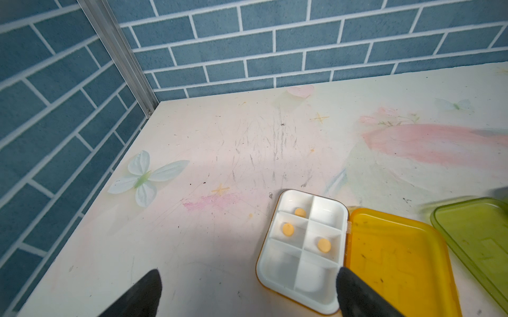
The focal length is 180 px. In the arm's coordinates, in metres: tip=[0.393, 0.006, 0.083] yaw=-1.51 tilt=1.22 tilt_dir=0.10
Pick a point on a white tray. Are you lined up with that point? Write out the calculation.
White tray: pixel (295, 270)
Where the gripper would land if lowered straight down: (258, 297)
Offset right in the image ≈ 0.033 m
Offset up in the image ≈ 0.018 m
Image right, in the arm's axes = (cos(yaw), sin(yaw)) = (cos(-1.51), sin(-1.51)) = (0.061, -0.998)
Image up, in the arm's axes = (-sin(yaw), cos(yaw)) = (0.998, 0.061)
Move = offset right * image right + offset up * image up = 0.033 * (0.061, -0.998) + 0.018 * (0.998, 0.061) = (0.020, -0.032) m
Target = tip + move = (0.393, 0.006) + (0.020, -0.032) = (0.413, -0.026) m
Distance to move = sqrt(0.020^2 + (-0.032)^2) = 0.038 m
Lined up (within 0.02 m)? 0.038 >= 0.02, so no
